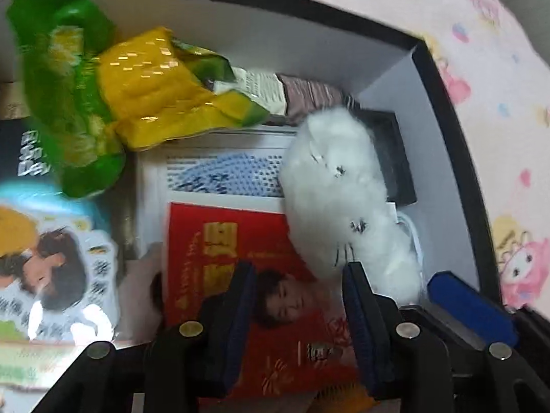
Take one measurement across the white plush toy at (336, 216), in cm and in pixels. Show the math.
Real span ~ 4.9 cm
Edge pixels: (289, 235), (386, 198)
Apparent span = sqrt((386 - 289)**2 + (235 - 198)**2) = 104 px
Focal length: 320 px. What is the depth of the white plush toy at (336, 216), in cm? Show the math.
Depth = focal length * real span / apparent span = 320 * 4.9 / 104 = 15.1 cm
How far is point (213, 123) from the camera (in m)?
0.145
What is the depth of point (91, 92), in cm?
11.7
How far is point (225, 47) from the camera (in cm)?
17.3
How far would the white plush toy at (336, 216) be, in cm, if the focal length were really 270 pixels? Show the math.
Depth = focal length * real span / apparent span = 270 * 4.9 / 104 = 12.7 cm
